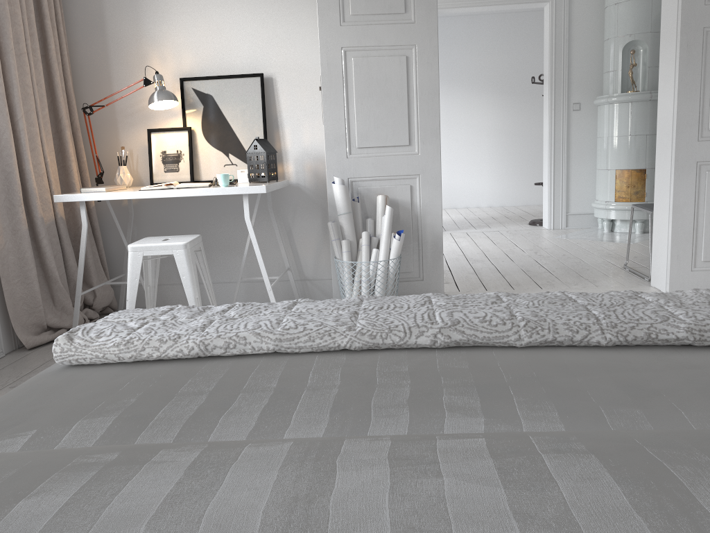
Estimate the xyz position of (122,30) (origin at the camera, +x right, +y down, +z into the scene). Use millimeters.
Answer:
(-1363, -1366, 3602)

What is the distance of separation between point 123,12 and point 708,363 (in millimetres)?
3606

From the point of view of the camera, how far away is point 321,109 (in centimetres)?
361

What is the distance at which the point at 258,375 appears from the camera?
1027 millimetres

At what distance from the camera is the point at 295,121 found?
3.63 m

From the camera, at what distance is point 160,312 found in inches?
52.3

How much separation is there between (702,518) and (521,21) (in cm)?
940

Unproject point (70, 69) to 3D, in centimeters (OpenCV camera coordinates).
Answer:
(-167, -114, 360)

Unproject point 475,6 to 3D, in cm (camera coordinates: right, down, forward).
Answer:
(124, -264, 629)

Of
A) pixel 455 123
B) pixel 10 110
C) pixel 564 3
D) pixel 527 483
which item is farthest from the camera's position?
pixel 455 123

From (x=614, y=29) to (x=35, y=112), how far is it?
5.12 meters

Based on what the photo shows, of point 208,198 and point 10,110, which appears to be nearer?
point 10,110

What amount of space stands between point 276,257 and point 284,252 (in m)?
0.11

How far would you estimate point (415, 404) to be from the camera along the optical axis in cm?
88

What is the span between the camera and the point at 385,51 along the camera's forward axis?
11.3 feet

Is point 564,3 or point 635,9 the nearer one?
point 635,9

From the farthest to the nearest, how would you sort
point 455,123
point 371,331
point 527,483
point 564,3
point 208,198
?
1. point 455,123
2. point 564,3
3. point 208,198
4. point 371,331
5. point 527,483

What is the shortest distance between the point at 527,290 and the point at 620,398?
3119 millimetres

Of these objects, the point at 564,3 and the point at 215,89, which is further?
the point at 564,3

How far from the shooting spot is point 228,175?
10.2 feet

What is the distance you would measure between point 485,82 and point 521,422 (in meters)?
8.89

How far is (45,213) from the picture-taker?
3.28m

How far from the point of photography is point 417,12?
11.2ft
